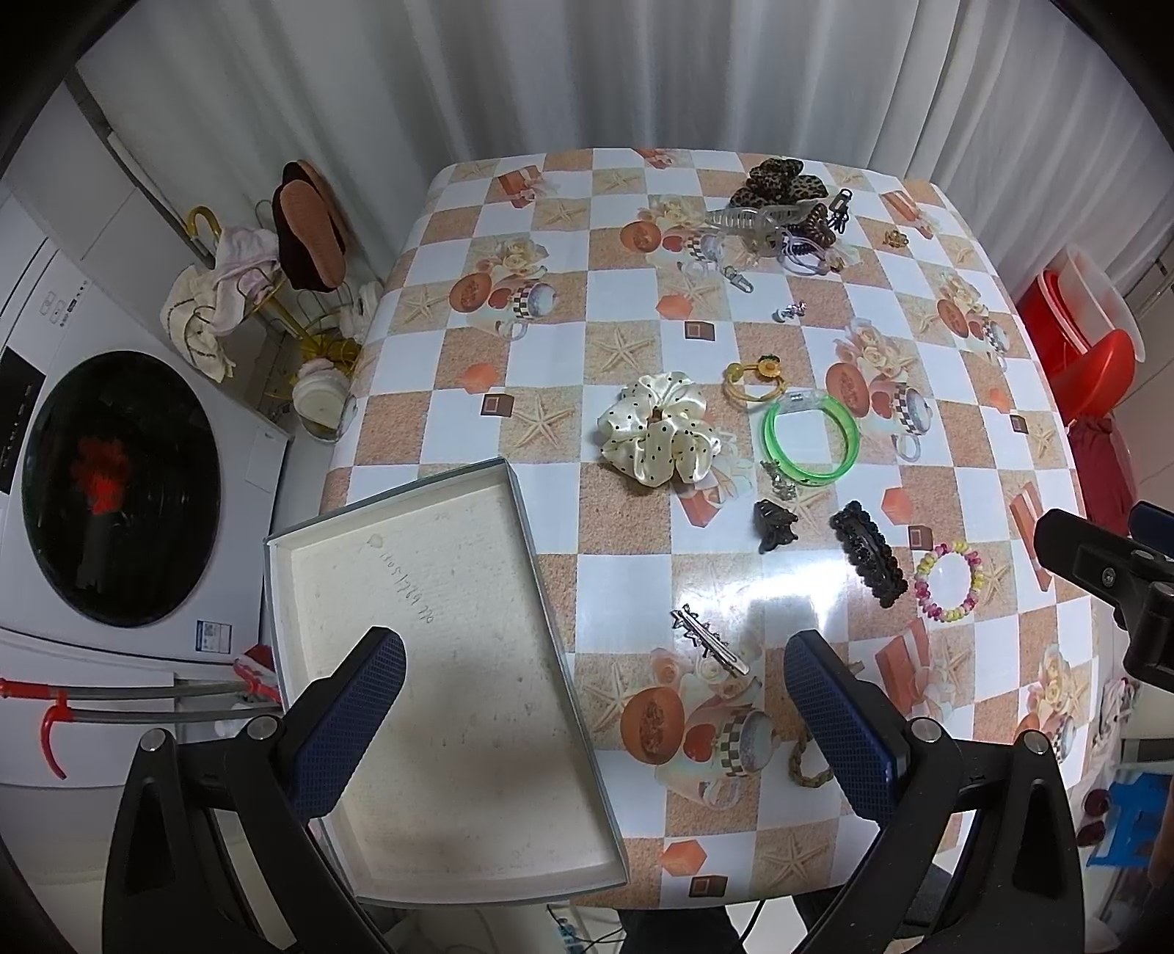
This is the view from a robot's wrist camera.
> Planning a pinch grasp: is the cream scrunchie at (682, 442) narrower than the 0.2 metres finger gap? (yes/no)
Yes.
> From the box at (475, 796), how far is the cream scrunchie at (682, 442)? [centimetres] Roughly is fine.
28 centimetres
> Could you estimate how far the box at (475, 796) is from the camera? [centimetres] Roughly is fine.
Somewhere near 25 centimetres.
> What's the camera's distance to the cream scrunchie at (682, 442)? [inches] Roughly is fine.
Looks like 11 inches.
